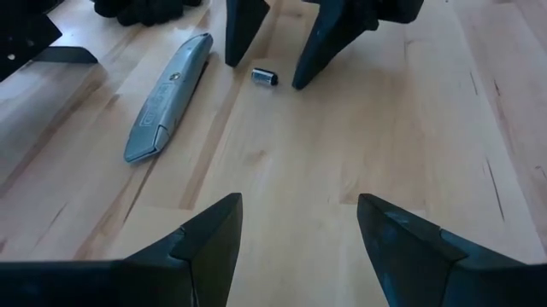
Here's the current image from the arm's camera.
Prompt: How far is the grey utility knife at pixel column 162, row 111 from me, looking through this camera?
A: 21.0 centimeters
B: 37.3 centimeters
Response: A: 21.0 centimeters

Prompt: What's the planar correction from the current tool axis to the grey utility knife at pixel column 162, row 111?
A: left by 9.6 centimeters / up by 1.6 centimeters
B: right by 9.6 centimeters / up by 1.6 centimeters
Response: A: left by 9.6 centimeters / up by 1.6 centimeters

